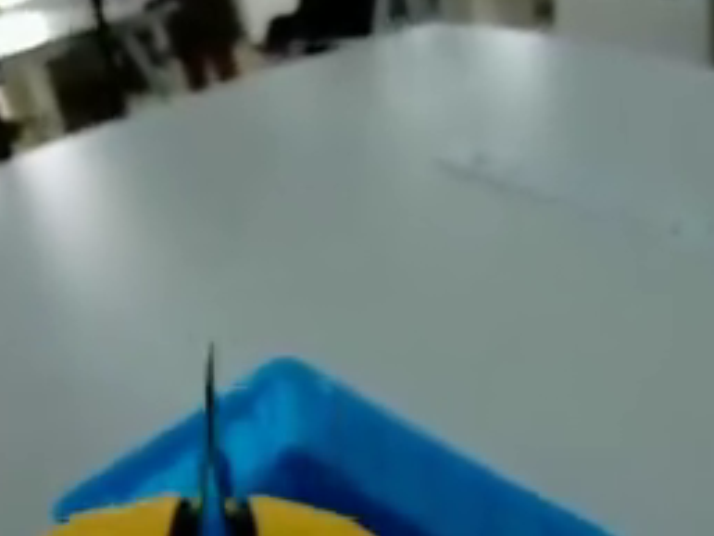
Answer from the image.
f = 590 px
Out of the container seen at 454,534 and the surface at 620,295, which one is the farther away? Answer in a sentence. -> Of the container seen at 454,534 and the surface at 620,295, the one with the larger depth is the surface at 620,295.
